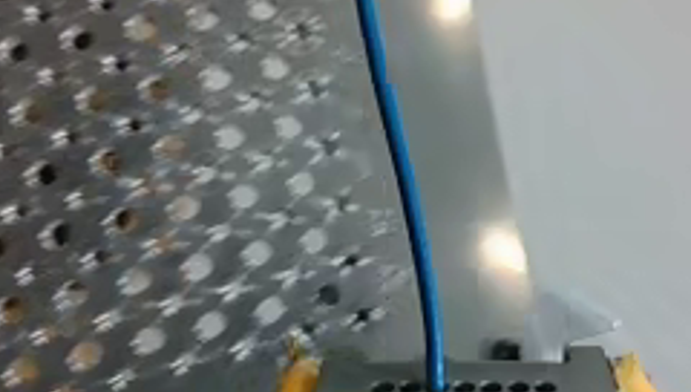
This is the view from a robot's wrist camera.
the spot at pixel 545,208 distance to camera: 33 cm
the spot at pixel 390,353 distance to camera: 30 cm
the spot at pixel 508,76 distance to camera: 32 cm
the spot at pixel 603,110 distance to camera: 33 cm
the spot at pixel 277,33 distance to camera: 31 cm
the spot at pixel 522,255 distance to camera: 31 cm
